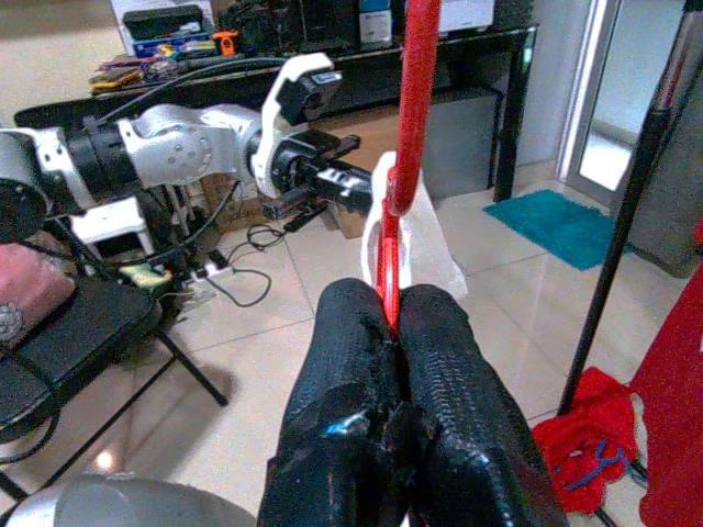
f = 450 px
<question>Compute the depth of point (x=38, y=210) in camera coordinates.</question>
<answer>323 millimeters</answer>
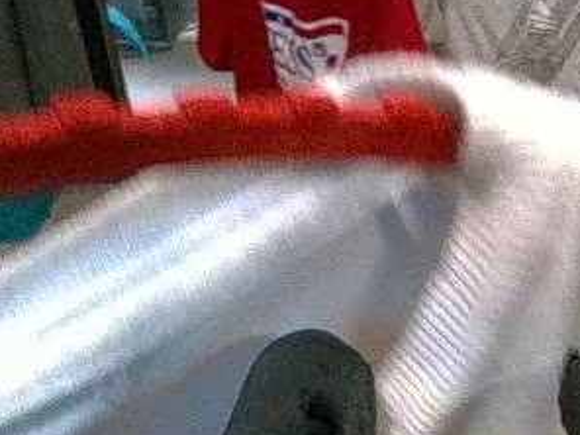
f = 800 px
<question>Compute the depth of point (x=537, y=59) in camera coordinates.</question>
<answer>747 millimeters</answer>
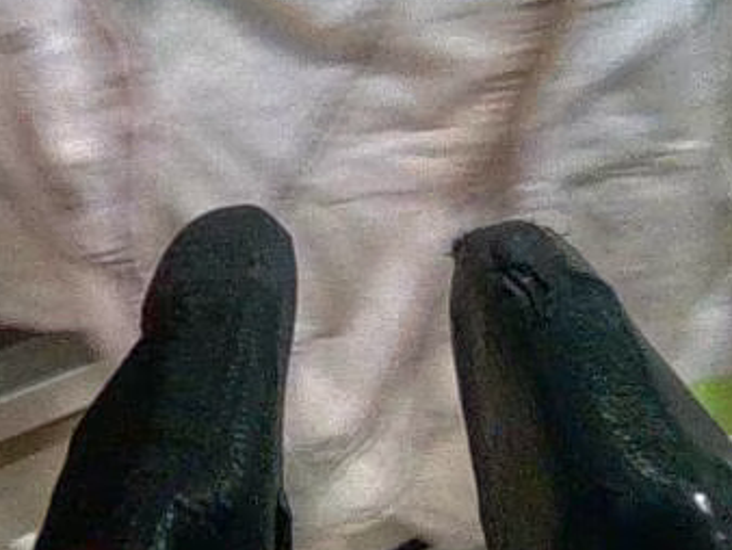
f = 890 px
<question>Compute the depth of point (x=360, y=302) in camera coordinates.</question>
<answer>377 millimeters</answer>
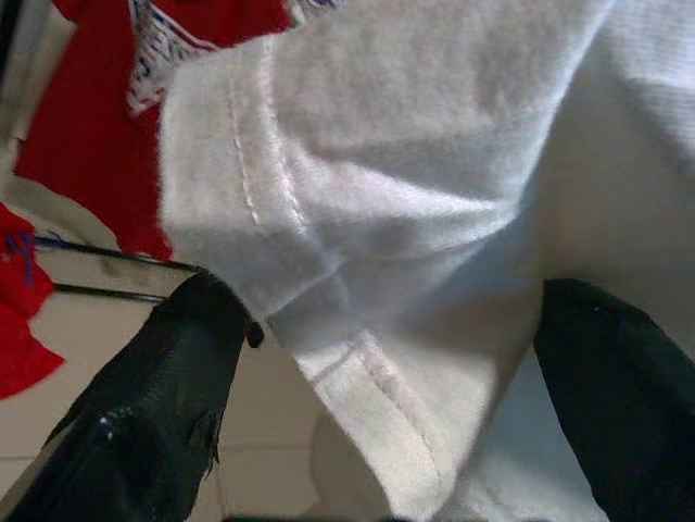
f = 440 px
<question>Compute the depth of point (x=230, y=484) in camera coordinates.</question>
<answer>849 millimeters</answer>
